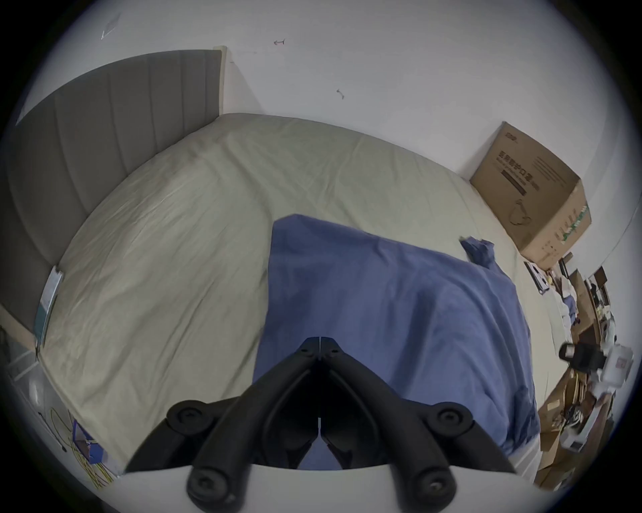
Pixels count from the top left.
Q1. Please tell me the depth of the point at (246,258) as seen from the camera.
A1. 24.7 centimetres

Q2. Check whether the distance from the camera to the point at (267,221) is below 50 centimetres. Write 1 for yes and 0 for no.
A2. 1

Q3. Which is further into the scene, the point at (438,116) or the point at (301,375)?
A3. The point at (438,116)

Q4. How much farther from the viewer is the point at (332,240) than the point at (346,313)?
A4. 6.6 centimetres

